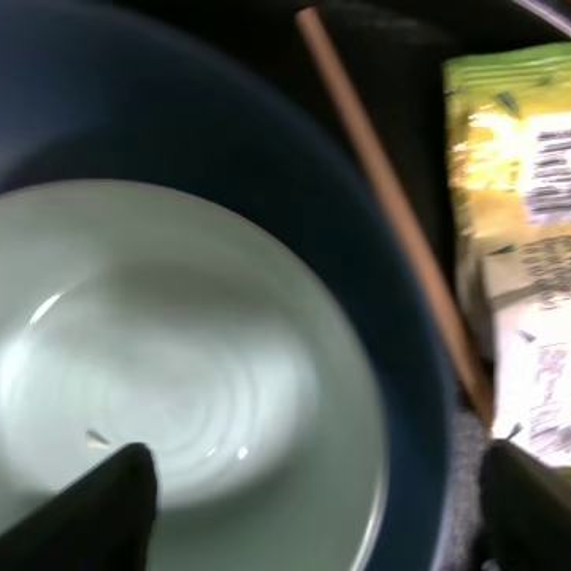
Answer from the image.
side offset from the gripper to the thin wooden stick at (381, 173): Right 0.7 inches
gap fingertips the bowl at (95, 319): 3.6 inches
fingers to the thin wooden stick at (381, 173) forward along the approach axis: 3.2 inches
